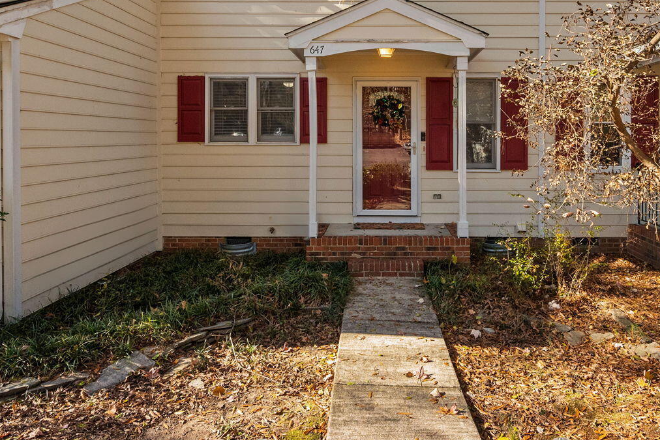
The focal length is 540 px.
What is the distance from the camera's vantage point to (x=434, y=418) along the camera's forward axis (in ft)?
12.2

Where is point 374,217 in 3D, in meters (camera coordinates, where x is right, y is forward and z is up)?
(0.69, 7.98, 0.08)

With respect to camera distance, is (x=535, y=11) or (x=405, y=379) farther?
(x=535, y=11)

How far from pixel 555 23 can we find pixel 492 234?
3173 millimetres

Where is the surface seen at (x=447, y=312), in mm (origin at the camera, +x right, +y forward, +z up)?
(1207, 5566, -897)

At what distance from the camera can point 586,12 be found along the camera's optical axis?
3.84m

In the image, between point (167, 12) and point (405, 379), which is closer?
point (405, 379)

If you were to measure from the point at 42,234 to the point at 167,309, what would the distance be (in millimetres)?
1571

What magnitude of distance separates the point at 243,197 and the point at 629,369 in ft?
18.0

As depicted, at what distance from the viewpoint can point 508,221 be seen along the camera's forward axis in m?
7.64

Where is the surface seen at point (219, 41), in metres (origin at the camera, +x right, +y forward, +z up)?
(-1.57, 7.85, 2.62)

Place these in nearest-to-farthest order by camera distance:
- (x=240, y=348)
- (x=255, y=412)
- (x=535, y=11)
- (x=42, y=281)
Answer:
(x=255, y=412)
(x=240, y=348)
(x=42, y=281)
(x=535, y=11)

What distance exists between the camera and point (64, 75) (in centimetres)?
605

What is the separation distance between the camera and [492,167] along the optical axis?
25.1ft

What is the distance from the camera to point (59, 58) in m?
5.94

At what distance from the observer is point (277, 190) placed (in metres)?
8.05

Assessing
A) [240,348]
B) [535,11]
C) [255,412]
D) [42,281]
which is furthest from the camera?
[535,11]

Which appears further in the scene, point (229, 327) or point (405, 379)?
point (229, 327)

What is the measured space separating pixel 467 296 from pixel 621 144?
2.68m

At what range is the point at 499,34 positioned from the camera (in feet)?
24.1

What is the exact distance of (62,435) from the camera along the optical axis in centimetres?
390

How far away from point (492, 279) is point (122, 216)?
468 centimetres

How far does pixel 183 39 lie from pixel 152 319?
4.41 meters
